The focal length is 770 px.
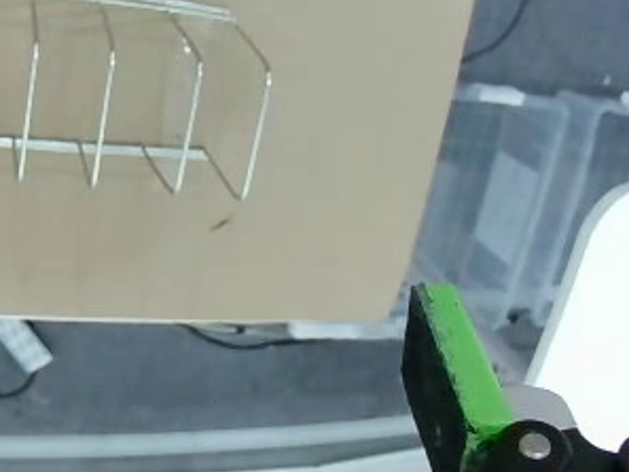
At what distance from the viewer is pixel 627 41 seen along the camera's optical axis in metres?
1.616

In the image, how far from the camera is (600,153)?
163.1cm

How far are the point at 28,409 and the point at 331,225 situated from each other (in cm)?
125.3

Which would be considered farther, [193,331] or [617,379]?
[193,331]

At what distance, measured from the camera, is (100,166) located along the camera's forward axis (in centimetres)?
43.3

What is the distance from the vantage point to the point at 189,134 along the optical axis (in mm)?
440

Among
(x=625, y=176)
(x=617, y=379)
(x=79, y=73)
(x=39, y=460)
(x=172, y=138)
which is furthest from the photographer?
(x=625, y=176)

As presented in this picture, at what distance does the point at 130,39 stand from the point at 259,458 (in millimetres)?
1493

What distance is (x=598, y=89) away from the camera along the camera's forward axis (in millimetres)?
1640

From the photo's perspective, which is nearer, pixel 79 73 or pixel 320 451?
pixel 79 73

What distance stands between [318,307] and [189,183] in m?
0.136

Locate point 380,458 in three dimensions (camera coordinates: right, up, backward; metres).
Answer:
(0.171, -0.549, -1.856)

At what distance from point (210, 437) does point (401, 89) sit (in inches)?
54.91

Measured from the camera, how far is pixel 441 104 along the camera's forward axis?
49.6cm

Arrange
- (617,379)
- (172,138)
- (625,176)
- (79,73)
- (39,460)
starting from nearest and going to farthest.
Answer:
(79,73), (172,138), (617,379), (39,460), (625,176)

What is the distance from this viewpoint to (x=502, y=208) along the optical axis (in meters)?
1.623

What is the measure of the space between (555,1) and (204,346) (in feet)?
3.384

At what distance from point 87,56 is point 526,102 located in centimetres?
117.9

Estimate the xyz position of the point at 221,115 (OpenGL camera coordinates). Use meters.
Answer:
(-0.054, 0.071, -0.446)

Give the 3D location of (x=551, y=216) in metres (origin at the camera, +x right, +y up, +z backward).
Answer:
(0.526, 0.033, -1.657)

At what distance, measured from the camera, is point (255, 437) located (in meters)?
1.766

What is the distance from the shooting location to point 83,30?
39.5cm

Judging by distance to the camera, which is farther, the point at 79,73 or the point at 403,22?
the point at 403,22
